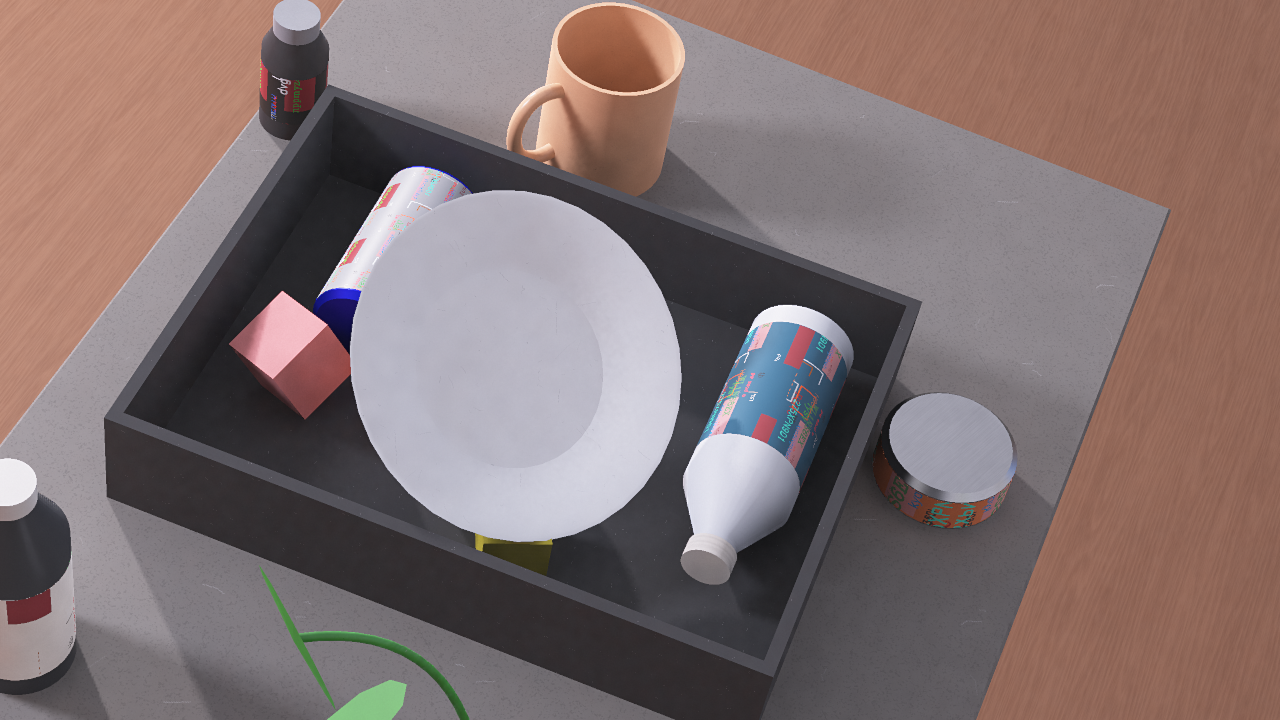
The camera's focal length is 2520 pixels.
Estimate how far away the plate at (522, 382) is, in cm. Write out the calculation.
Real size: about 20.3 cm
Opposite edges: (450, 201), (581, 530)
Size in the image = sqrt((581 - 450)^2 + (530 - 201)^2) = 354 px
Depth = focal length * real size / size in the image = 2520 * 20.3 / 354 = 144.5 cm
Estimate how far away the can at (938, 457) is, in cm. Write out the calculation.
Real size: about 8.4 cm
Opposite edges: (879, 436), (1009, 484)
Size in the image = sqrt((1009 - 879)^2 + (484 - 436)^2) = 139 px
Depth = focal length * real size / size in the image = 2520 * 8.4 / 139 = 152.3 cm
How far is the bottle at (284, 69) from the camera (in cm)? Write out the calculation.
Real size: about 4.3 cm
Opposite edges: (260, 69), (327, 71)
Size in the image = sqrt((327 - 260)^2 + (71 - 69)^2) = 67 px
Depth = focal length * real size / size in the image = 2520 * 4.3 / 67 = 161.7 cm
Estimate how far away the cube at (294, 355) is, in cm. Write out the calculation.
Real size: about 6.3 cm
Opposite edges: (256, 316), (331, 392)
Size in the image = sqrt((331 - 256)^2 + (392 - 316)^2) = 107 px
Depth = focal length * real size / size in the image = 2520 * 6.3 / 107 = 148.4 cm
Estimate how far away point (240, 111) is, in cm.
282.4
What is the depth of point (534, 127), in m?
1.709
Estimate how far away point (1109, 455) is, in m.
2.682
